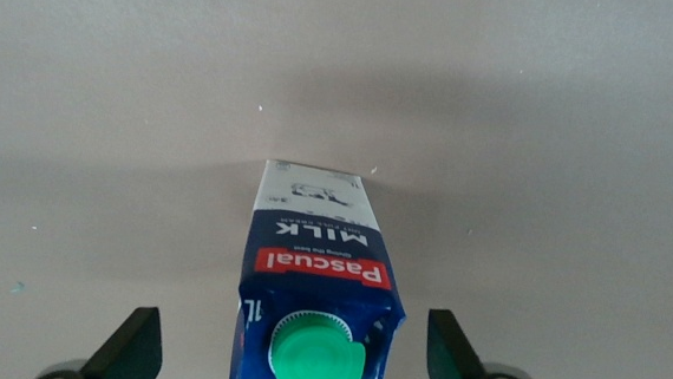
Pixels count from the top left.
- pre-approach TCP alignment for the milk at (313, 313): 0.7 cm right, 0.3 cm up
